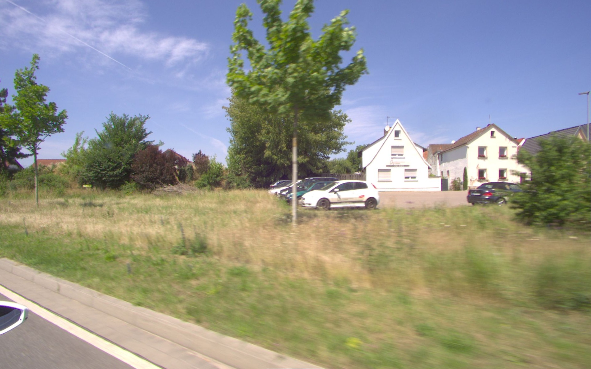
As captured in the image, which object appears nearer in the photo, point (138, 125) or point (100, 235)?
point (100, 235)

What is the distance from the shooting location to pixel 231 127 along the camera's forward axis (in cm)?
3157

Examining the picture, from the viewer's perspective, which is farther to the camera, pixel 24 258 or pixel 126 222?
pixel 126 222

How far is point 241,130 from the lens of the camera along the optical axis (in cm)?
2886

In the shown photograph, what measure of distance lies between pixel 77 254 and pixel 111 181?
28.3 m

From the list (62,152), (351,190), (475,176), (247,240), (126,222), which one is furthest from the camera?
(475,176)

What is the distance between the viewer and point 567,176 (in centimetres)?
722

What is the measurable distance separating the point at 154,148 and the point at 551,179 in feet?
101

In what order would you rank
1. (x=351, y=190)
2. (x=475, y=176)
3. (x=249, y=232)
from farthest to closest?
(x=475, y=176)
(x=351, y=190)
(x=249, y=232)

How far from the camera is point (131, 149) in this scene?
32.1m

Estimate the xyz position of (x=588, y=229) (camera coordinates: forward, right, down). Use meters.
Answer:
(6.53, 6.33, 0.82)

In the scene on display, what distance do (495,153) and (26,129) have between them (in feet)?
148

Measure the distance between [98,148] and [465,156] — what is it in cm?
4278

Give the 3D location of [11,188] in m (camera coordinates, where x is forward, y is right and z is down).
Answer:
(28.71, -27.02, -0.14)

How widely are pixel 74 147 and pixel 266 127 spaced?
2309cm

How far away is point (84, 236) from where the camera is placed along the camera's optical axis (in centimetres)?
809

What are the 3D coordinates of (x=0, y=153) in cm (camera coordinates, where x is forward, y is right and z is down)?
(3048, -2978, -352)

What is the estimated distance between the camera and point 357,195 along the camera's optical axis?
1508cm

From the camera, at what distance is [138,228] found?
7.50 metres

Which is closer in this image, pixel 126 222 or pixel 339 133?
pixel 126 222

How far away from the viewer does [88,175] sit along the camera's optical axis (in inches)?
1241

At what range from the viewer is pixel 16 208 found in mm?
13556

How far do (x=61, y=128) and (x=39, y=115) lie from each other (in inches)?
69.3
